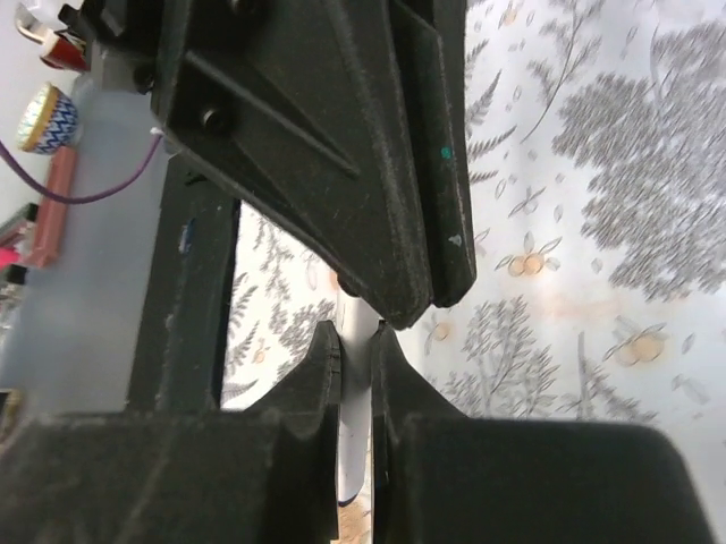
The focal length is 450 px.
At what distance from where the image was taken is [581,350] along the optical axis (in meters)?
0.193

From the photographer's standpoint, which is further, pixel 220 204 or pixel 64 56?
pixel 64 56

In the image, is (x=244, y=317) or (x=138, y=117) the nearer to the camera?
(x=244, y=317)

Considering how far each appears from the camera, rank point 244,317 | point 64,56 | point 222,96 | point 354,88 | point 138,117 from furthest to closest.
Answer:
point 64,56 > point 138,117 > point 244,317 > point 222,96 > point 354,88

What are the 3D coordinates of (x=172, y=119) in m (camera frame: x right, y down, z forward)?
(-0.047, -0.039, 0.110)

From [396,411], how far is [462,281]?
44 mm

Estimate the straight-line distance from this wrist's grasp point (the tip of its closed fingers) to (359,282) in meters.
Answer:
0.047

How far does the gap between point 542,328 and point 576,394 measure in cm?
3.2

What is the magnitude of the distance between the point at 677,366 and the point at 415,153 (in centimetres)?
14.3

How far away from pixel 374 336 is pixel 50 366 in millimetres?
564

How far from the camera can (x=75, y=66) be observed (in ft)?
2.658

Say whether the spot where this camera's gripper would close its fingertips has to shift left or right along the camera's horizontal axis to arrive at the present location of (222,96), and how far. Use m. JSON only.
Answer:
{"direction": "left", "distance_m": 0.033}

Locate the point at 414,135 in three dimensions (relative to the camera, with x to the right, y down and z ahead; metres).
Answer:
(0.012, -0.033, 0.105)

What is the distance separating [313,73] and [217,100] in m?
0.030

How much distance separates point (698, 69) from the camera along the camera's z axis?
0.199 metres

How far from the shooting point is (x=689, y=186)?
0.187 m

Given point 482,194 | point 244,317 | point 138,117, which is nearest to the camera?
point 482,194

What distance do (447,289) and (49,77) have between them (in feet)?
3.710

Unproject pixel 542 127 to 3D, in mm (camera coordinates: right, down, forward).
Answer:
(96, -80, 236)

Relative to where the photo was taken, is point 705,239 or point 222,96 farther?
point 705,239

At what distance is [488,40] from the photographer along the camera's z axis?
0.905 feet

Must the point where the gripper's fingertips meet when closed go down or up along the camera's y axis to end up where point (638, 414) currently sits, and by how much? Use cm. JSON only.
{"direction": "down", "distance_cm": 3.5}

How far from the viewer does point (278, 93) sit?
0.102 metres

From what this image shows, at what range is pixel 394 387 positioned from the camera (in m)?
0.092

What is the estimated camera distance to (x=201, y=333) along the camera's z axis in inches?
14.31

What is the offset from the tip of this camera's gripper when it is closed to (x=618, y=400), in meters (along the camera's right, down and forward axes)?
(0.105, 0.031, 0.030)

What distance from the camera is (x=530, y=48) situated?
0.839 ft
